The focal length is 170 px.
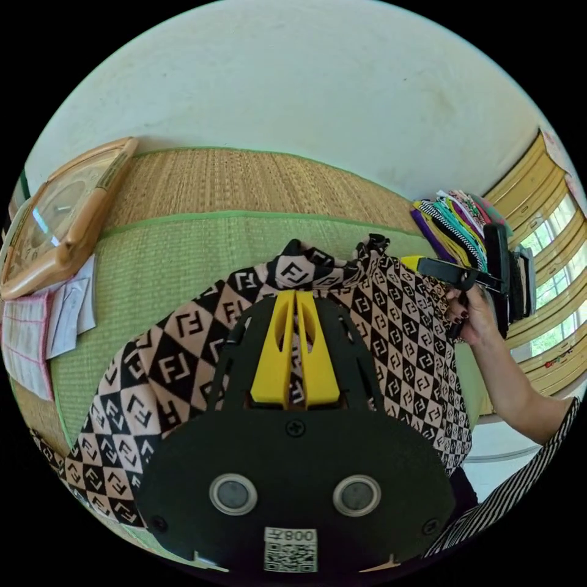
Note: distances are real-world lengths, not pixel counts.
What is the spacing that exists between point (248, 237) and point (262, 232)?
2.7 cm

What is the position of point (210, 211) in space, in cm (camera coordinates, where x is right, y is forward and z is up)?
(-14.3, 24.8, 14.6)

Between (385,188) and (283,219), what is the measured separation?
662 millimetres

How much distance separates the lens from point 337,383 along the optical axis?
6.6cm

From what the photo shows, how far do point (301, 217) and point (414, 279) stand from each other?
322mm

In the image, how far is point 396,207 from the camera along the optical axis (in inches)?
22.93

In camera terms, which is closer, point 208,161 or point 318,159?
point 208,161

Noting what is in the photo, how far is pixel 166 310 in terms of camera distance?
0.563 ft

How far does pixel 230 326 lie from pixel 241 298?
0.124ft

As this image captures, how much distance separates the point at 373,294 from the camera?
11.64 inches

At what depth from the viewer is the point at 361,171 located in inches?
21.51

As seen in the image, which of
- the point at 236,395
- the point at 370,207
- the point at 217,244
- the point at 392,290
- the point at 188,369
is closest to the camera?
the point at 236,395

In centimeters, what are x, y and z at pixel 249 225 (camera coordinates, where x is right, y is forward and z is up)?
(-7.5, 26.5, 12.1)

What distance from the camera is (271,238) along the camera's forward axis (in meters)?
0.269

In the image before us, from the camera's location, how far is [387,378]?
0.791 ft

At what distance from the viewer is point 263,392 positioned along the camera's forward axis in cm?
6.3

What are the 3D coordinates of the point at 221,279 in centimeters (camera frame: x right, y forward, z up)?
(-9.0, 20.1, 2.4)

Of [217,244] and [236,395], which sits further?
[217,244]

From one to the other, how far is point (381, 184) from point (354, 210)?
16.63 inches

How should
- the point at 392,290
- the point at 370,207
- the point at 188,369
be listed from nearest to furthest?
the point at 188,369 < the point at 392,290 < the point at 370,207

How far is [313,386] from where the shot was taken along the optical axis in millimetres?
65

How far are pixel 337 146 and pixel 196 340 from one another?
2.161 ft

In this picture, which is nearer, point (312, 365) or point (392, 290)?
point (312, 365)
